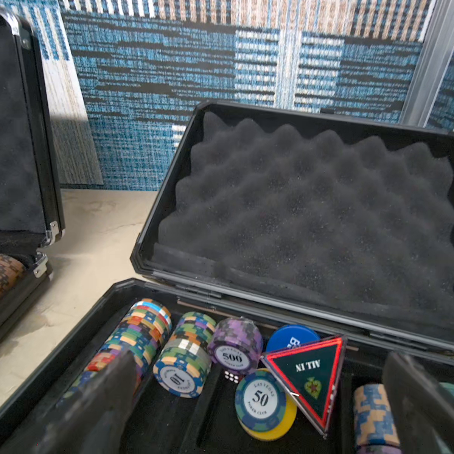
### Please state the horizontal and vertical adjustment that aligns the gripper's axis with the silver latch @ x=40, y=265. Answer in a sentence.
The alignment correction needed for the silver latch @ x=40, y=265 in the tool frame is 23.3cm to the left and 6.6cm down.

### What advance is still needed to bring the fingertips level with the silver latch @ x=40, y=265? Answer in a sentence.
For the fingertips to be even with the silver latch @ x=40, y=265, the arm must advance 15.6cm.

